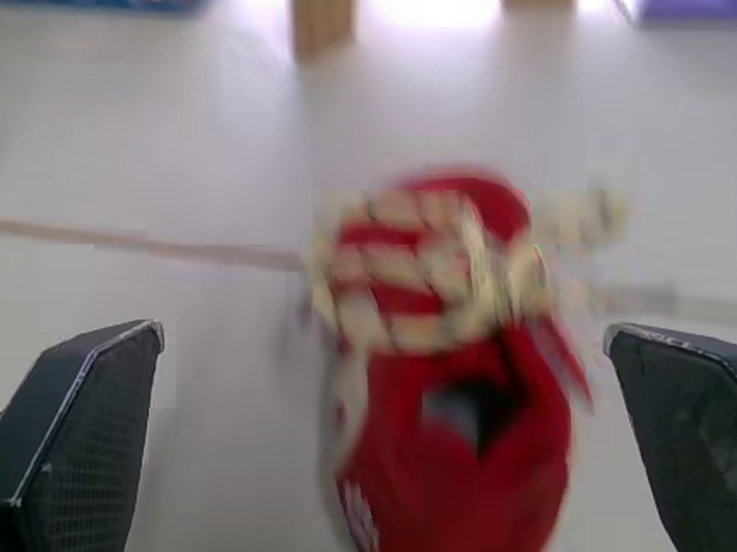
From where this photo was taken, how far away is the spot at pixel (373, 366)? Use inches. About 6.5 inches.
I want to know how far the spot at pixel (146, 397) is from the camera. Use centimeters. About 9.1 centimeters.
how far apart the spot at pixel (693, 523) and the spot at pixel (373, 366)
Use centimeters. About 9.3 centimeters.
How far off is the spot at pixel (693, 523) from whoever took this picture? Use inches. About 3.2 inches.
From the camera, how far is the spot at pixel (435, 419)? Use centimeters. About 15.6 centimeters.
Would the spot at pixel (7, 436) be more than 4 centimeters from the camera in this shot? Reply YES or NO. YES.
